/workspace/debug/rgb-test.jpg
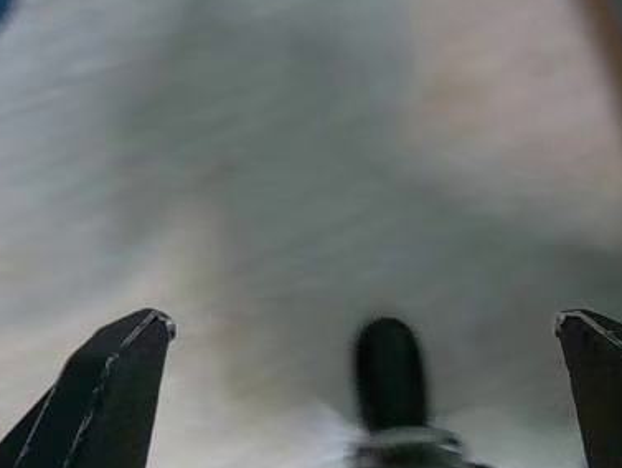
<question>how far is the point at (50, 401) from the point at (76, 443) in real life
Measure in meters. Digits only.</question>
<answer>0.009</answer>
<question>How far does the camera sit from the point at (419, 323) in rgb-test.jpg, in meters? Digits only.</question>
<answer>0.672</answer>
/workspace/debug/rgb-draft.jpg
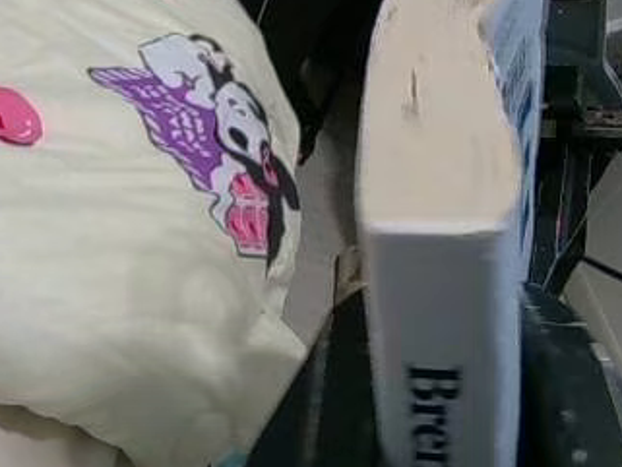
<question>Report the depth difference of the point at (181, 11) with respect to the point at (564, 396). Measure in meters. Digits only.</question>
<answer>0.599</answer>
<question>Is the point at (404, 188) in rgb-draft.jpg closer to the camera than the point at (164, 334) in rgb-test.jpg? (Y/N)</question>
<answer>Y</answer>
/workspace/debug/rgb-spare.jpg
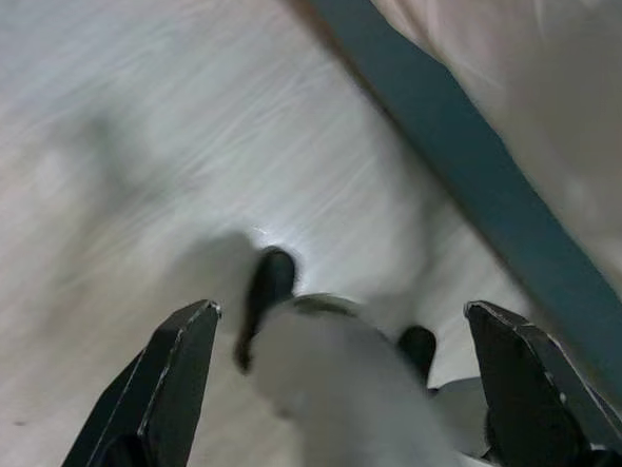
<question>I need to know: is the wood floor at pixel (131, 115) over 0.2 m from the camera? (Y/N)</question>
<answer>Y</answer>
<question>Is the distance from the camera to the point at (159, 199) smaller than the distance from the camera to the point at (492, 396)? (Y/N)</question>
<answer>N</answer>
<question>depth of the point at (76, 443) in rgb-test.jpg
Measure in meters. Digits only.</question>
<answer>0.075</answer>
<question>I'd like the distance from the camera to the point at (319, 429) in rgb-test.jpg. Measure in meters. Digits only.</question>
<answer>0.663</answer>
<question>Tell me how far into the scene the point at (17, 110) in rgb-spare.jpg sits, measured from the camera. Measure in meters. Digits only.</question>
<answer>0.563</answer>
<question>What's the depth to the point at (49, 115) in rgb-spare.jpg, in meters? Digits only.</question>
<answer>0.574</answer>
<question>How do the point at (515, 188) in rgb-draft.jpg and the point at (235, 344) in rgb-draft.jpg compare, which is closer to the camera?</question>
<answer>point at (515, 188) in rgb-draft.jpg</answer>
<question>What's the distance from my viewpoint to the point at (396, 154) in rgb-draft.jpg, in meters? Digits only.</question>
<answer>0.067</answer>
